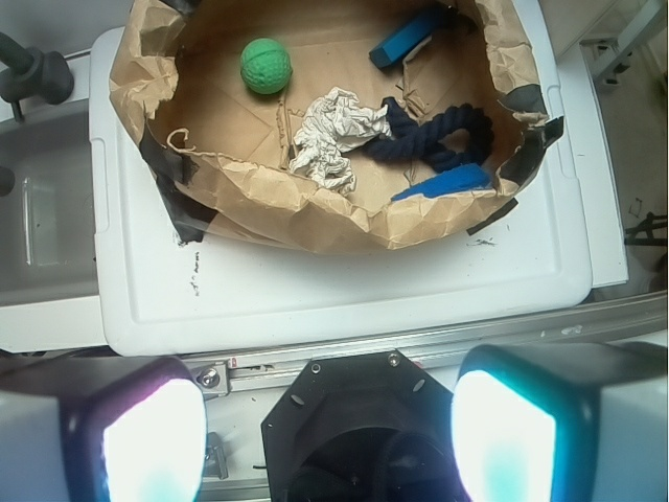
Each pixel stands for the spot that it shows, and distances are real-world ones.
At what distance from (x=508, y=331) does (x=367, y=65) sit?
26.1 centimetres

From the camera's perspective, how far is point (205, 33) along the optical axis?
286mm

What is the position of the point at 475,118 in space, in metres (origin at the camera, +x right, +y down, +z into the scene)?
(0.123, -0.107, 0.263)

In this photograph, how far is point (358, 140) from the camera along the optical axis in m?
0.278

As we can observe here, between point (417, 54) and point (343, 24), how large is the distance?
0.070 metres

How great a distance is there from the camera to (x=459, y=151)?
277 millimetres

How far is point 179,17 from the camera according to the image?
0.205 meters

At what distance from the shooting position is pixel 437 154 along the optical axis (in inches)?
10.87

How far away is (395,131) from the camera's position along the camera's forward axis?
276 millimetres

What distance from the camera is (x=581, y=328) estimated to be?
0.957ft

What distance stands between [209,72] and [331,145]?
5.09 inches

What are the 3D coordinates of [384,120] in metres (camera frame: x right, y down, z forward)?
(0.054, -0.109, 0.276)

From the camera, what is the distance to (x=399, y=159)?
0.284 m

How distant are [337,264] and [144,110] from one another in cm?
17.9
